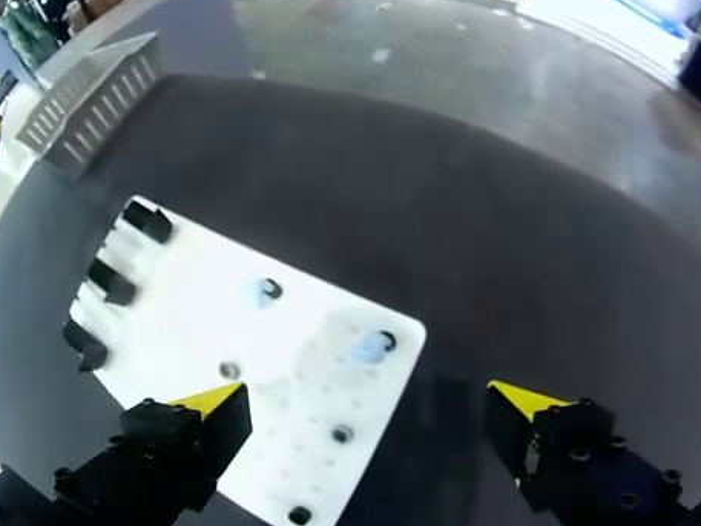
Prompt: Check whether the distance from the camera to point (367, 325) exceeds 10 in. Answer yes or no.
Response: No.

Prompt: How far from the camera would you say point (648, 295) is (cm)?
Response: Approx. 17.1 cm.

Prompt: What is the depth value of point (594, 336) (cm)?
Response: Approx. 17.0 cm.

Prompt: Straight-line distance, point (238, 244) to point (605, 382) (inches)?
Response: Approx. 10.9 in.

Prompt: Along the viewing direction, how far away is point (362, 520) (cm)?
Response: Approx. 14.9 cm.

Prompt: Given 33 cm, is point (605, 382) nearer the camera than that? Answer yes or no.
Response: Yes.

